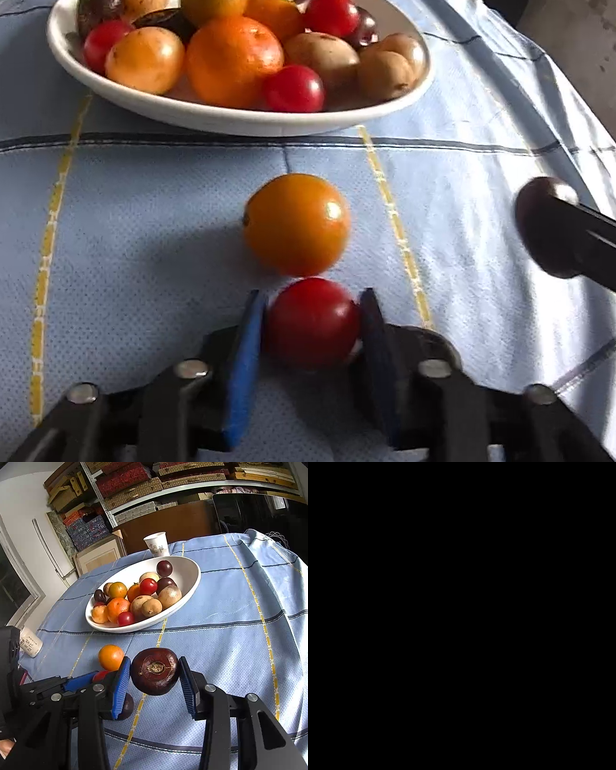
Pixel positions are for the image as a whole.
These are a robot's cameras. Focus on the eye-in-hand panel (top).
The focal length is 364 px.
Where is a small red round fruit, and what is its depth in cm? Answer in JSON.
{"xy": [311, 331], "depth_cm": 10.6}
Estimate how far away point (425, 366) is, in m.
0.077
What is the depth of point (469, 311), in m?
0.157
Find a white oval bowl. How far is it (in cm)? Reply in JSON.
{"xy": [222, 119], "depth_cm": 13.8}
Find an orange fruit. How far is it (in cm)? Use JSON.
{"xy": [297, 224], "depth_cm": 11.8}
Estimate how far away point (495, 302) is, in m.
0.164
